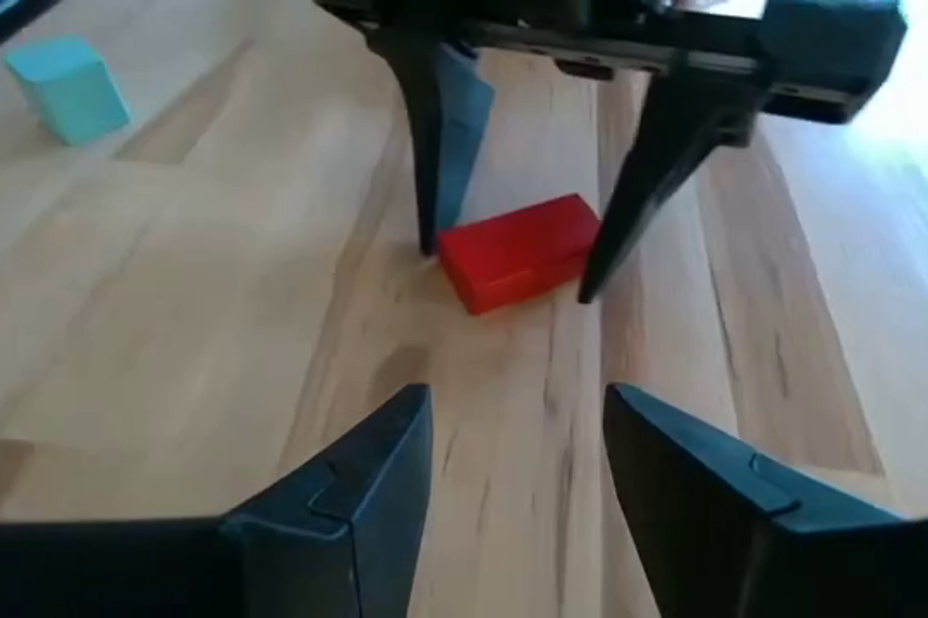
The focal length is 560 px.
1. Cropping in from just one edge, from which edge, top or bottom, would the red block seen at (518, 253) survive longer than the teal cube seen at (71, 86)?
Top.
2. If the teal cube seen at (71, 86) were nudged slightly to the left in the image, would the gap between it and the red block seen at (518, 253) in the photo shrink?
No.
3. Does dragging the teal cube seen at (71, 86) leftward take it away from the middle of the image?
Yes.
